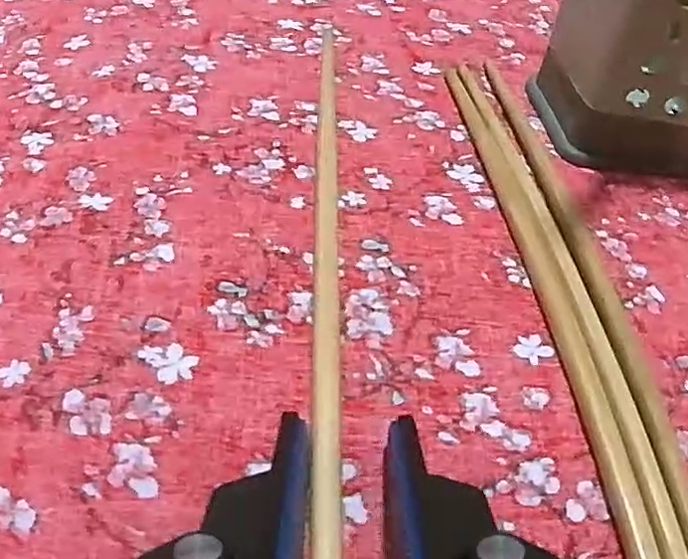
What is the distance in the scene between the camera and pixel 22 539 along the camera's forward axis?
0.105 meters

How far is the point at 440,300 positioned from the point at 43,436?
104 millimetres

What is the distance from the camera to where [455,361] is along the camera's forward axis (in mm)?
148

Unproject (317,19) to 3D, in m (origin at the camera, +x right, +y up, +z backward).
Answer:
(-0.012, 0.114, -0.251)

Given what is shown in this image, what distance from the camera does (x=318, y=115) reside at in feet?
0.673

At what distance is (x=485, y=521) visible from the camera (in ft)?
0.281

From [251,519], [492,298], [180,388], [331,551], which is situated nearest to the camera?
[251,519]

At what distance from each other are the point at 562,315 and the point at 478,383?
3.4 cm

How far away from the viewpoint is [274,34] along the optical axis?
239 mm

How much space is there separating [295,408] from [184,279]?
0.046 meters

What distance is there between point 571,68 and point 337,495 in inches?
6.71

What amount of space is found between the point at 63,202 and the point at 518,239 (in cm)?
13.5

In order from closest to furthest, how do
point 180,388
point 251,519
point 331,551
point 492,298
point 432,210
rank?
point 251,519 → point 331,551 → point 180,388 → point 492,298 → point 432,210

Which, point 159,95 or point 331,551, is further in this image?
point 159,95

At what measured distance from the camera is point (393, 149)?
0.199m

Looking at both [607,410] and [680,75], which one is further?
[680,75]

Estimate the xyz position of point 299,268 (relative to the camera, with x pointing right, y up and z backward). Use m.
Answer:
(-0.012, 0.003, -0.160)

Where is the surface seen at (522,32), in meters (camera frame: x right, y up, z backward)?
(0.086, 0.119, -0.269)

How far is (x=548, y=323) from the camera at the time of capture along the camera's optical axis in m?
0.160

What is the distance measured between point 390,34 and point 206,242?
5.60 inches

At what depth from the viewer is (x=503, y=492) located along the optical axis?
0.418 feet

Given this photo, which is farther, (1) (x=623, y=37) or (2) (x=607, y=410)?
(1) (x=623, y=37)

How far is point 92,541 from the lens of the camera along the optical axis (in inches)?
4.23
